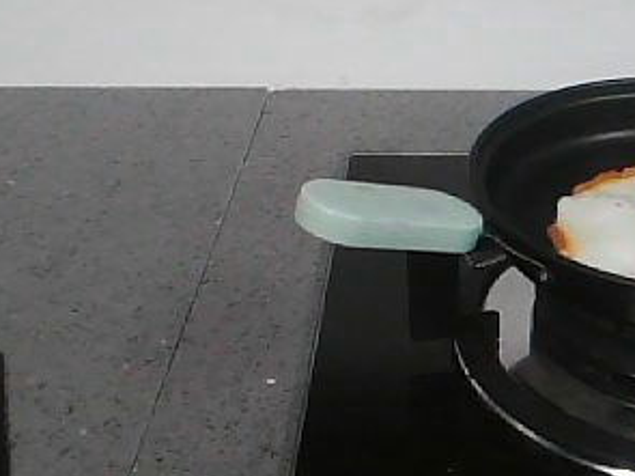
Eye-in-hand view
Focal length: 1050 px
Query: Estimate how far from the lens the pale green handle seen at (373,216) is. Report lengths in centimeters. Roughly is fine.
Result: 32
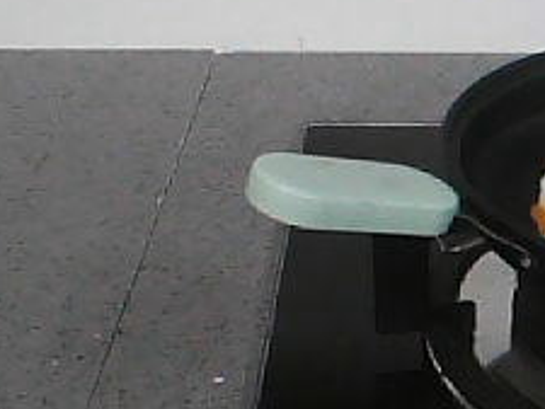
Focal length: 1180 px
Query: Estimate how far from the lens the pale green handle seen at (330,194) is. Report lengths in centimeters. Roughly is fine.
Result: 32
